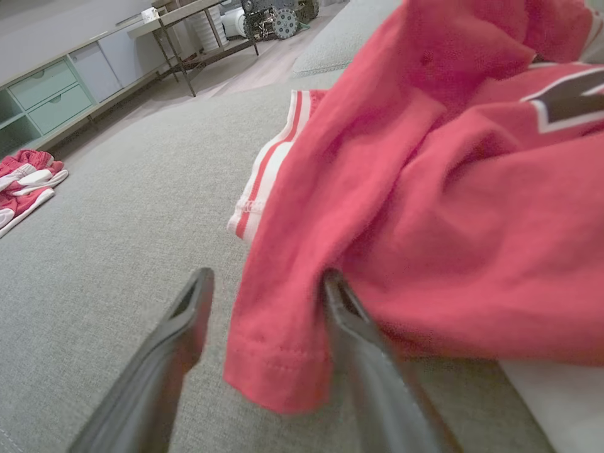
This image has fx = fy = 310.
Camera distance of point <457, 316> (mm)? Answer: Roughly 99 millimetres from the viewpoint.
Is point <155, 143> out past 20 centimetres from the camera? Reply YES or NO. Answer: YES
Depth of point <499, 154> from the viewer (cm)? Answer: It's about 11.7 centimetres away.
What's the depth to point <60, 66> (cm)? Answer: It's 172.4 centimetres away.
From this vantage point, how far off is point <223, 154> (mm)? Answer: I'd estimate 283 millimetres.
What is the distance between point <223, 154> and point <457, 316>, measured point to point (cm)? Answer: Just about 23.9 centimetres.
